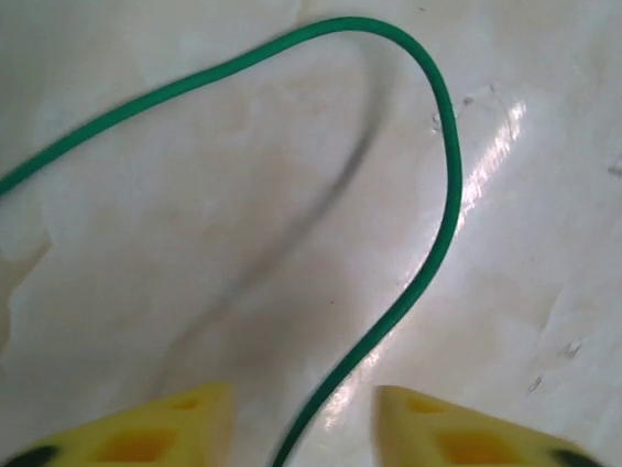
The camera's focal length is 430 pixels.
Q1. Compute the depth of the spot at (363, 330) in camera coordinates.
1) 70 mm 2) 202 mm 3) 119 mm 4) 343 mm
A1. 3) 119 mm

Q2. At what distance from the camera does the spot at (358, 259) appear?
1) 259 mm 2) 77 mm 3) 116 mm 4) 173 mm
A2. 3) 116 mm

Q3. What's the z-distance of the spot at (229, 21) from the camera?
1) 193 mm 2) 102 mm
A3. 2) 102 mm

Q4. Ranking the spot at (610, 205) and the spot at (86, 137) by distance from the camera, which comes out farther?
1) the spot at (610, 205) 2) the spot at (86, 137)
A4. 1) the spot at (610, 205)

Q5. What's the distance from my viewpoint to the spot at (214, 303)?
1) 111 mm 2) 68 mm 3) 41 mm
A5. 1) 111 mm

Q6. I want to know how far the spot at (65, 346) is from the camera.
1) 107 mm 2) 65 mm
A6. 1) 107 mm

